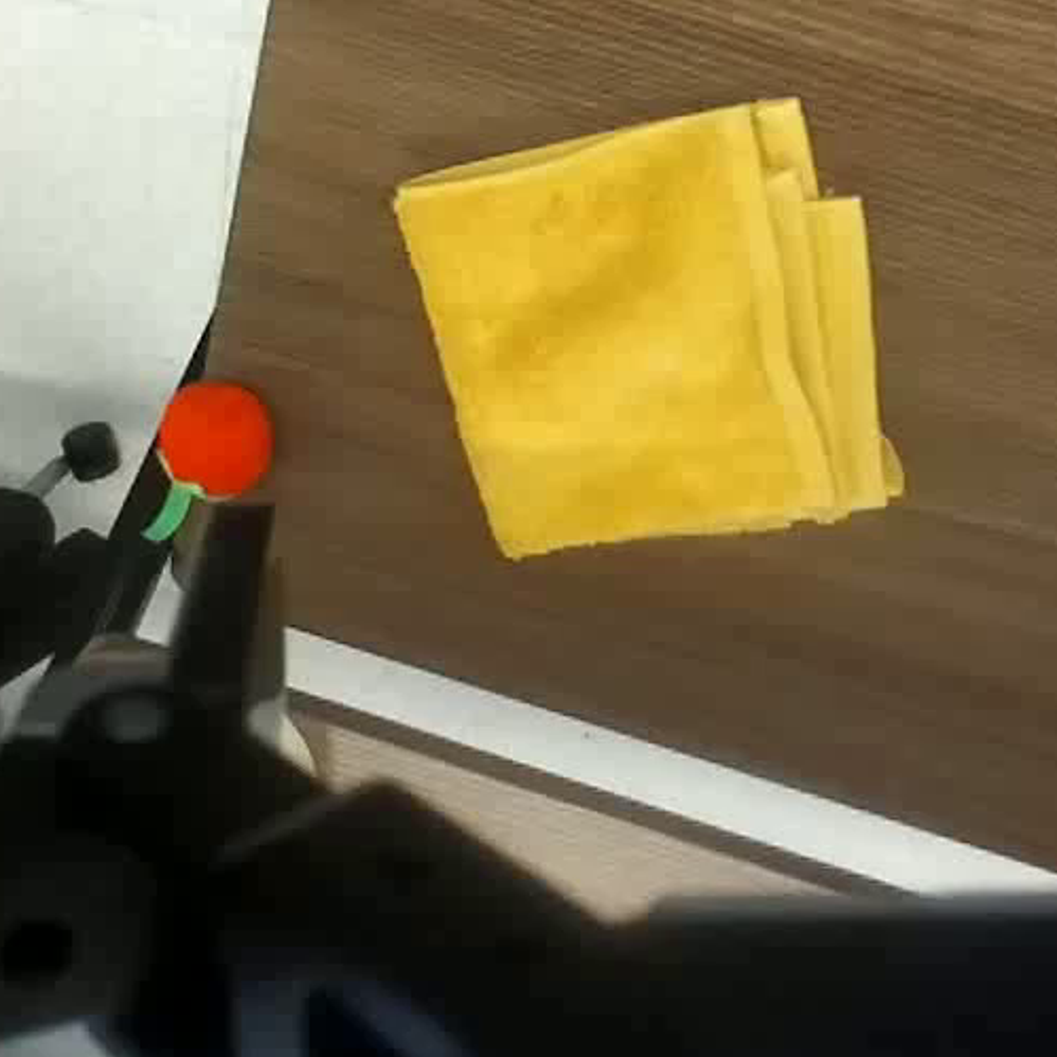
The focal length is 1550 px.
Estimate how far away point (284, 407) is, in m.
0.737
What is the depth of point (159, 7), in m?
1.416
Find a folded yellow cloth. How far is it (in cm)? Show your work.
Location: (647, 337)
Edges: (446, 383), (874, 295)
Apparent size = sqrt((874 - 446)^2 + (383 - 295)^2) = 437 px
Actual size ≈ 19.1 cm
Depth = focal length * actual size / apparent size = 1550 * 19.1 / 437 = 67.7 cm
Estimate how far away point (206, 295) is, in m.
1.529
